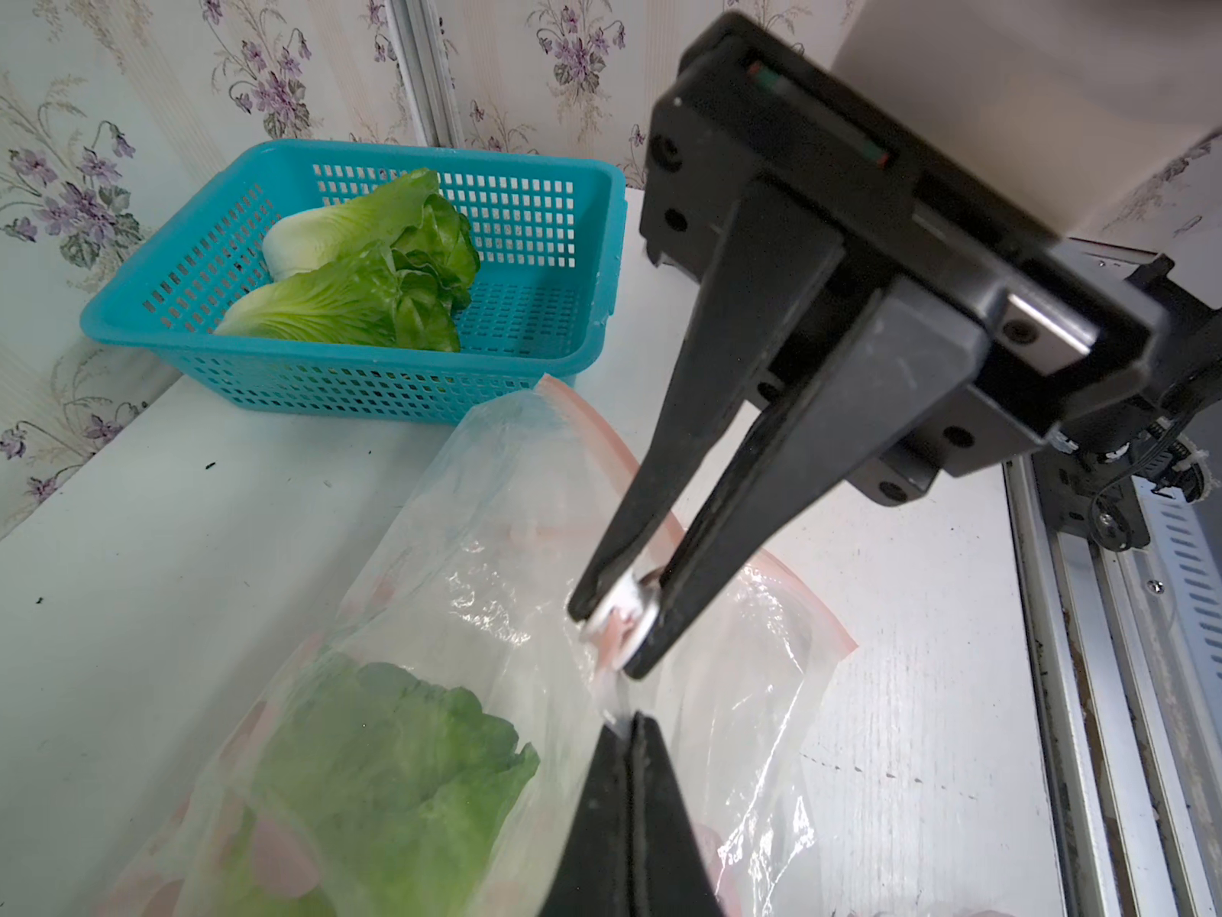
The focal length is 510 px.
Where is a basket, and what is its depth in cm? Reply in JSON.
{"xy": [544, 208], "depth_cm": 50.4}
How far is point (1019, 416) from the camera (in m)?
0.105
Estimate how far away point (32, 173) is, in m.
0.369
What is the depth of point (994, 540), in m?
0.392
